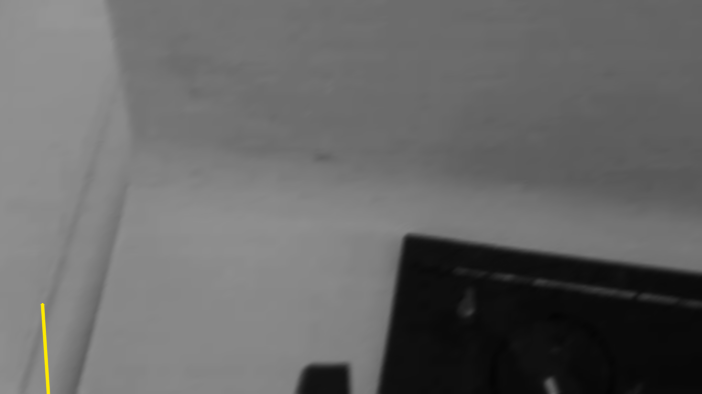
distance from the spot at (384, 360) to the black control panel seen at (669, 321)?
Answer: That's roughly 6 centimeters.
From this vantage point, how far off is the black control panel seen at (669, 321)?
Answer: I'd estimate 20 centimeters.
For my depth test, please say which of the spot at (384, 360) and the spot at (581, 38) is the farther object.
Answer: Probably the spot at (384, 360).
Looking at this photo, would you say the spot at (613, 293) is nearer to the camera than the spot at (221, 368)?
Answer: Yes
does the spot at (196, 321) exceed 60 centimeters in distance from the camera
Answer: No
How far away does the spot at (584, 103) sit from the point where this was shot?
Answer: 19 centimeters from the camera.
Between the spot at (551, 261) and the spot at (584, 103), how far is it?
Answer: 4 centimeters
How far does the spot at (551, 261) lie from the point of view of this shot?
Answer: That's 21 centimeters.
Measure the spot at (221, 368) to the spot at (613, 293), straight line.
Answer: Estimated: 9 centimeters.
